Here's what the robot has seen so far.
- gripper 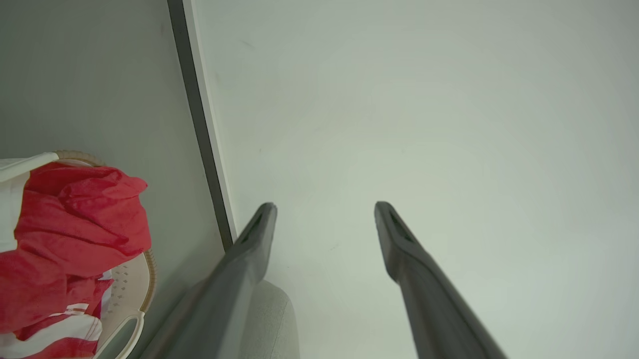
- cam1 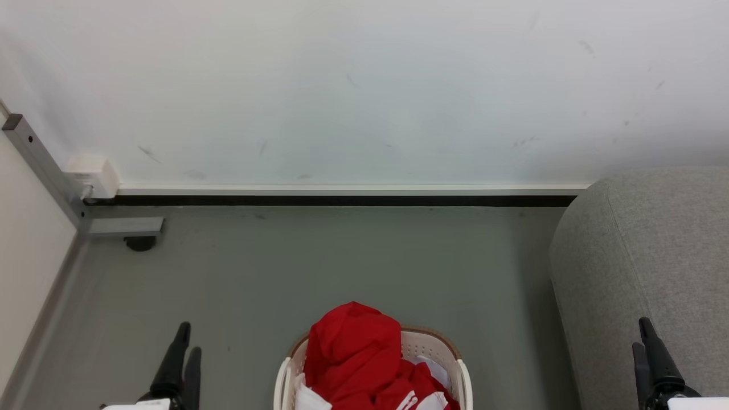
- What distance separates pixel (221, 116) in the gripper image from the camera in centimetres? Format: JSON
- {"estimate_cm": 70.6}
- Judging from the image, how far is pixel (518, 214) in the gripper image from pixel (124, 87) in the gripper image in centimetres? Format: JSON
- {"estimate_cm": 107.3}
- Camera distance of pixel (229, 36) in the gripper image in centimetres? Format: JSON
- {"estimate_cm": 60.2}
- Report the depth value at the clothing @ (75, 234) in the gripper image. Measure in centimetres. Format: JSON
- {"estimate_cm": 30.5}
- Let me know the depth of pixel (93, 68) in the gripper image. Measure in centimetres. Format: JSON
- {"estimate_cm": 42.9}
